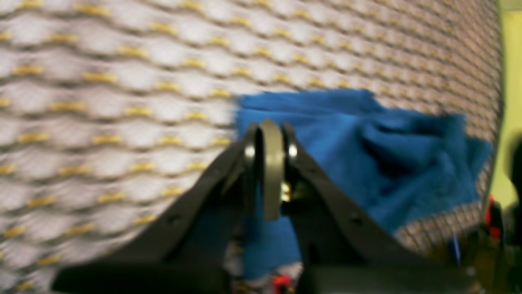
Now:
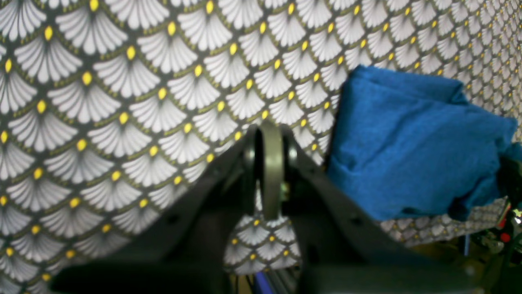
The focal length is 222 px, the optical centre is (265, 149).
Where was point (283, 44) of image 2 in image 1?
[139, 91]
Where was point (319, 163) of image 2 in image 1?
hidden
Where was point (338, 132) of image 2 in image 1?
hidden
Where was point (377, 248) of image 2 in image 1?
on the gripper
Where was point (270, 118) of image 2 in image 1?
[147, 169]
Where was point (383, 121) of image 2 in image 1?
hidden
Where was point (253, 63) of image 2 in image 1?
[106, 117]
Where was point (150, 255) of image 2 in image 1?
on the gripper
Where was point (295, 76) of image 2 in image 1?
[166, 121]
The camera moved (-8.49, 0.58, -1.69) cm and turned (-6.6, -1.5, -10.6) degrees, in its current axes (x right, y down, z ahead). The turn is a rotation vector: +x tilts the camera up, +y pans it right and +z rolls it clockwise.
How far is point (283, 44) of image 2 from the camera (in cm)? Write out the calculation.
Match in image 1: (139, 91)
Lens distortion: small
Corrected for the turn = (139, 91) rotated by (6.6, 1.5, 10.6) degrees = (157, 41)
Parallax in x = 157 − 283 = -126 px
Pixels from centre = 157 − 265 = -108 px
Depth = (focal length × move right − pixels from centre × move ahead) / parallax = (222 × (-8.49) − (-108) × (-1.69)) / (-126) = (-1884.78 − 182.52) / (-126) = -2067.3 / (-126) = 16.4 cm
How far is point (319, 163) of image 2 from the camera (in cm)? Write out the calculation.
Match in image 1: hidden, so can't triangulate
Depth by eye ≈ 21.3 cm
